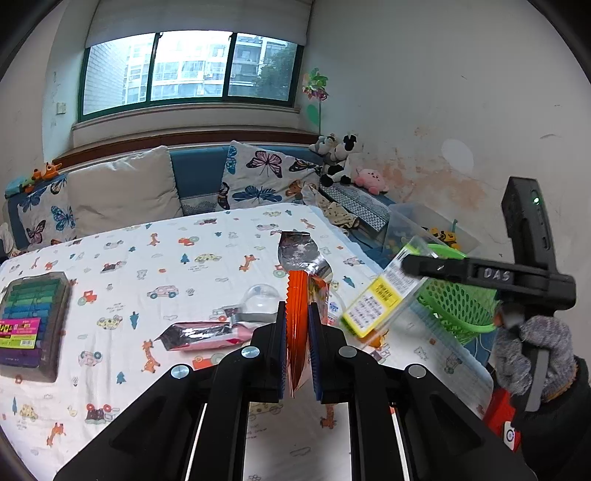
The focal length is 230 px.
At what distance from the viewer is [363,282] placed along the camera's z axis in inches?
16.42

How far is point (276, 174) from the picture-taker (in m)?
1.216

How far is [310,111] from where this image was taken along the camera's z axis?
153.2 cm

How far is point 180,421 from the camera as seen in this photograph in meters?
0.045

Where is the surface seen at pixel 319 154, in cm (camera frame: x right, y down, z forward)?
(16.6, -65.7, 144.0)

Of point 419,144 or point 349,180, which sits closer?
point 419,144

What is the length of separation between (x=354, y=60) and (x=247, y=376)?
6.091 ft

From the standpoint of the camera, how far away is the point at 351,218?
1222mm

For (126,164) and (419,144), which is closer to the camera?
(126,164)

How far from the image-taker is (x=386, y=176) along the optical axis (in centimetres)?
127.2

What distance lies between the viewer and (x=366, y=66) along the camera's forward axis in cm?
111.2

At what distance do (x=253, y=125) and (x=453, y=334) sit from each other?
6.451 feet

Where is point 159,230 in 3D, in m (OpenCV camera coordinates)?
(-0.316, -0.050, 0.463)

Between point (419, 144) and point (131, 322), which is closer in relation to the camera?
point (131, 322)

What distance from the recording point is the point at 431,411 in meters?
0.043

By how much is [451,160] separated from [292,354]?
1.214m

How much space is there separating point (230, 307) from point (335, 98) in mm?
1719
